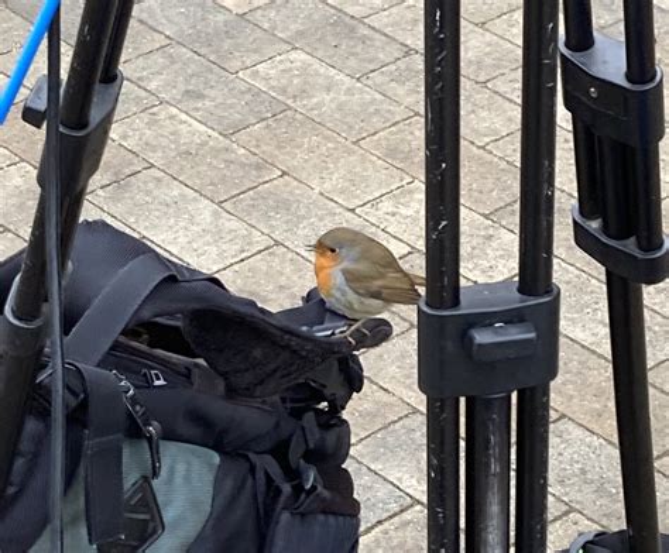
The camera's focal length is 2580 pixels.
The distance from the camera to the backpack strap at (x=103, y=454) is 231 centimeters.
The estimated depth of the black plastic clamp at (x=489, y=342) from the camera is 201 centimeters.
The camera sees the point at (x=230, y=327) at a depth of 238 centimeters.
From the viewpoint of this photo, the point at (x=597, y=119) is 205 centimeters away.
